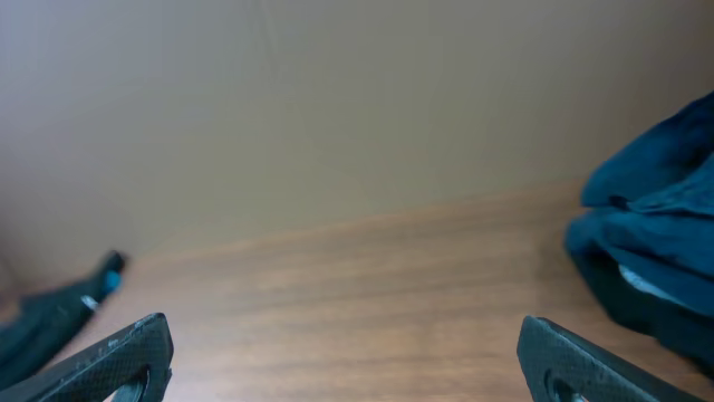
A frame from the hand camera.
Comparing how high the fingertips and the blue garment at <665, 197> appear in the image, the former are lower.
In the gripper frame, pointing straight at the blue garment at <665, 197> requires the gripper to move down.
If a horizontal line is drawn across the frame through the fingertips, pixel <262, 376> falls below it.
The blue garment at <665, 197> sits 29.2 centimeters from the gripper's fingertips.
